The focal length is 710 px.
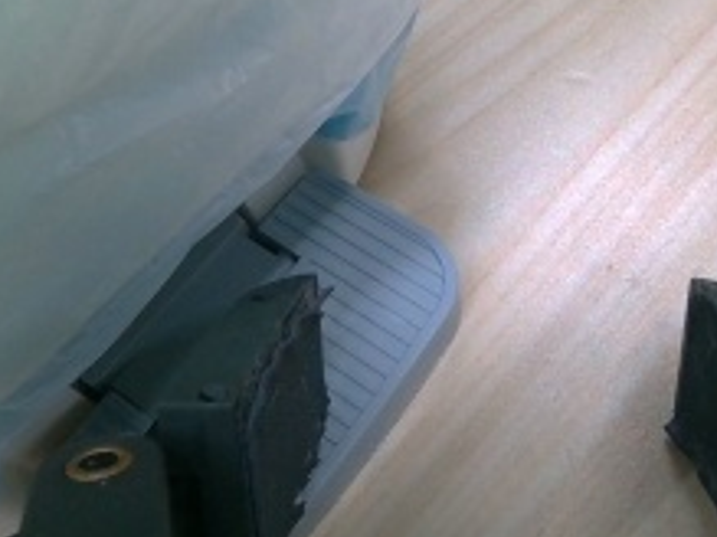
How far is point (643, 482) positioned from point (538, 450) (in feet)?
0.052

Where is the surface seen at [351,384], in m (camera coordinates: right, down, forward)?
(-0.001, 0.018, 0.112)

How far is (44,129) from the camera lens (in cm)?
7.5

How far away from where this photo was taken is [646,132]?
13.2 centimetres

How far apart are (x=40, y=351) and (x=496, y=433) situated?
64mm

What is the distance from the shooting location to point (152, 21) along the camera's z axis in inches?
2.99

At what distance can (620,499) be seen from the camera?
9.7cm

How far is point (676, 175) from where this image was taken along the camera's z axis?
0.408ft

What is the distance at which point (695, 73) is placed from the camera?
136 mm

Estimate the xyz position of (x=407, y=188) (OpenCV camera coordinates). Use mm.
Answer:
(10, -16, 141)

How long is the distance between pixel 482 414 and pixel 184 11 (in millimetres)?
71

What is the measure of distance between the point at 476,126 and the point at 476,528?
0.081 meters

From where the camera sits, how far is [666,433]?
0.328ft

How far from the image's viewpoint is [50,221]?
0.078 metres

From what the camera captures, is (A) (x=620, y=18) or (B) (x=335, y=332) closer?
(B) (x=335, y=332)

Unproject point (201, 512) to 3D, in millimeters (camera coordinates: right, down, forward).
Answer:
(-15, 24, 70)

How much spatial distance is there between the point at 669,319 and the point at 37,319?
0.090 meters

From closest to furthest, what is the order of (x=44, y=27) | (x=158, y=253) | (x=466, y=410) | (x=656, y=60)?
(x=44, y=27) < (x=158, y=253) < (x=466, y=410) < (x=656, y=60)

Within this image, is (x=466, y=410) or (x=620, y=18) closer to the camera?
(x=466, y=410)

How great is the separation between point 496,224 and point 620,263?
24 mm

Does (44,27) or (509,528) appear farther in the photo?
(509,528)

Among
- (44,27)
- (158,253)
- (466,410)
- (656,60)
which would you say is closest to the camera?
(44,27)

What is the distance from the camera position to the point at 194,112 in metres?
0.085
